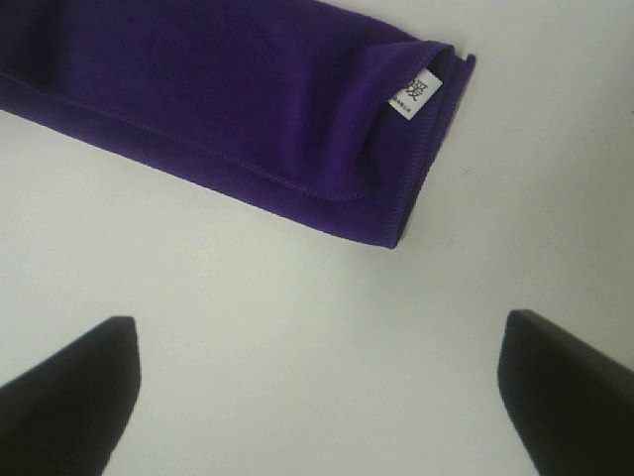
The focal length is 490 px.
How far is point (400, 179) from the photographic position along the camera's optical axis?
27.7 centimetres

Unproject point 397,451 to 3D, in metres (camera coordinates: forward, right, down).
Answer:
(0.290, 0.047, 0.134)

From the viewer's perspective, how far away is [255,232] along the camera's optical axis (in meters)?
0.292

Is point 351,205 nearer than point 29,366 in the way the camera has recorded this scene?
Yes

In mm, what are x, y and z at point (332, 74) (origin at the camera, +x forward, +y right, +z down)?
(275, 8, -81)

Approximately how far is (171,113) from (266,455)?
0.688 ft

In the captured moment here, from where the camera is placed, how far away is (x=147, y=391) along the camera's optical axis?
310 mm

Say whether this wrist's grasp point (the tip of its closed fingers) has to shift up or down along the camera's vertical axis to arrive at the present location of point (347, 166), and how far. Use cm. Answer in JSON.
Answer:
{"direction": "up", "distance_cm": 6.2}

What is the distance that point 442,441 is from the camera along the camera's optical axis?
0.287m

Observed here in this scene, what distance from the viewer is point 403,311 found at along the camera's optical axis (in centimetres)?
28.4

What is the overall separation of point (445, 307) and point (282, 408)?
0.114 meters

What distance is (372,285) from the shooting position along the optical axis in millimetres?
285

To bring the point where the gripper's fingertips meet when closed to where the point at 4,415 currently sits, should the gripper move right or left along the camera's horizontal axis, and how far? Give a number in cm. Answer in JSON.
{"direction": "left", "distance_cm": 4.8}

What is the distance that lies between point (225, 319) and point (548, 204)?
0.195m

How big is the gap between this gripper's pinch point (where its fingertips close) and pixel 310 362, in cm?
18.1

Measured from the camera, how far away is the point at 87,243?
0.307 metres

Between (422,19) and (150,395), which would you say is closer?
(422,19)

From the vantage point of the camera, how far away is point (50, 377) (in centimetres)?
8.8

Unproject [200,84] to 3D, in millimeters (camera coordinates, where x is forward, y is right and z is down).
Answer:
(279, -65, -76)

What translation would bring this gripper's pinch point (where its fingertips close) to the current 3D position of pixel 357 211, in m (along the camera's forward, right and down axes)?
(0.161, 0.022, -0.037)

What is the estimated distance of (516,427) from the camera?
115mm

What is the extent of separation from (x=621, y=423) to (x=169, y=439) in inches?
11.41

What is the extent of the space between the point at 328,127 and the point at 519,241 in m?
0.122

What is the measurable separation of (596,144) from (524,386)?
201 mm
